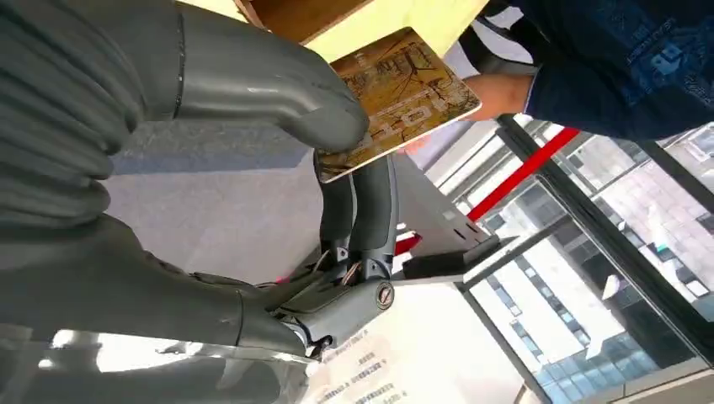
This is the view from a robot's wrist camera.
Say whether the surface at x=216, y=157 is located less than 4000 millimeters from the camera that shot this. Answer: yes
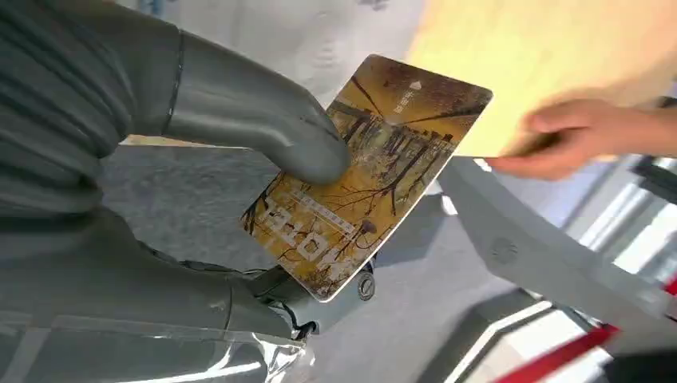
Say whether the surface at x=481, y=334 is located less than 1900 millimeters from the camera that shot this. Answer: no
